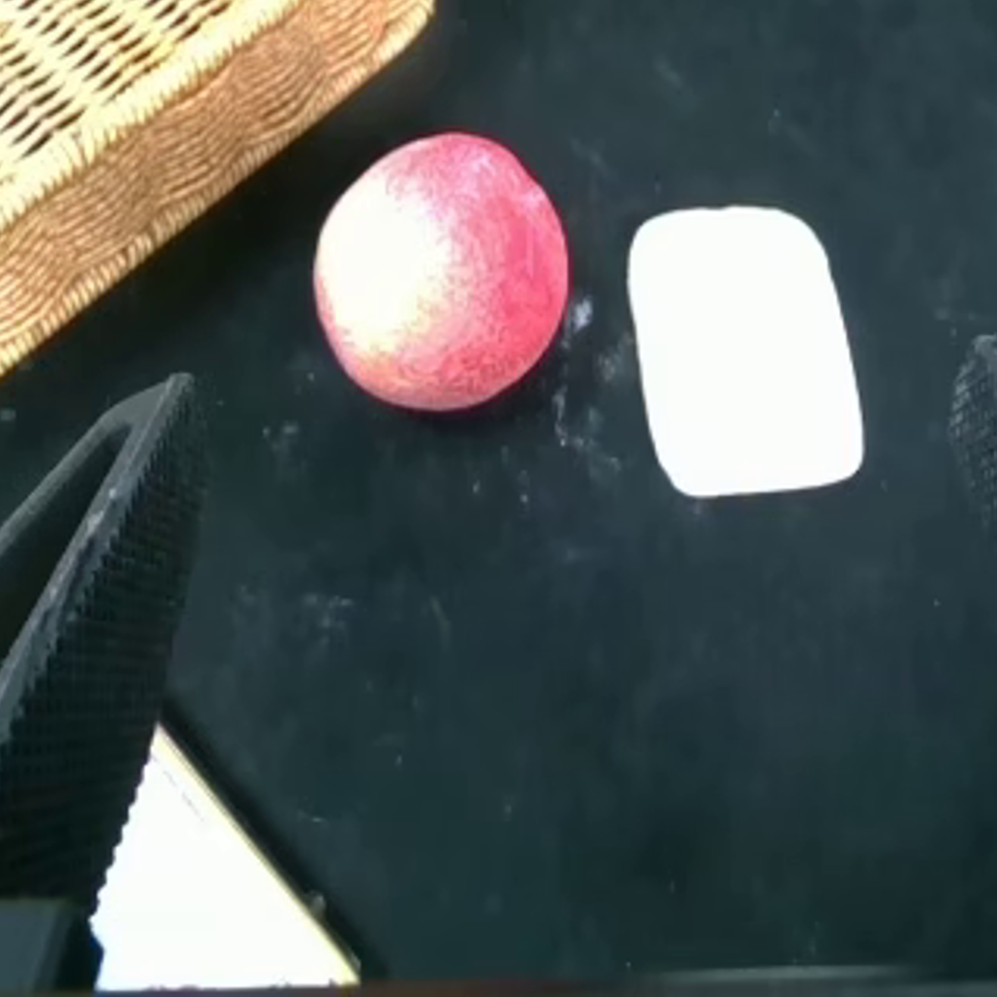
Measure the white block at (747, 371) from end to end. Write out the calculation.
Actual size ~ 8.8 cm
Endpoints: (724, 211), (765, 490)
Size in the image = sqrt((765 - 724)**2 + (490 - 211)**2) = 282 px
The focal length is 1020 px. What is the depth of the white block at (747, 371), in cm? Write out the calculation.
Distance from the camera = focal length * actual size / size in the image = 1020 * 8.8 / 282 = 31.8 cm
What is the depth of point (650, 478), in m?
0.30
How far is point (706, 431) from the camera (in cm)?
30.0
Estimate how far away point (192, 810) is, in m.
0.26
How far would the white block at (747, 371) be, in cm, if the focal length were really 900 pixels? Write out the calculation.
Distance from the camera = focal length * actual size / size in the image = 900 * 8.8 / 282 = 28.1 cm
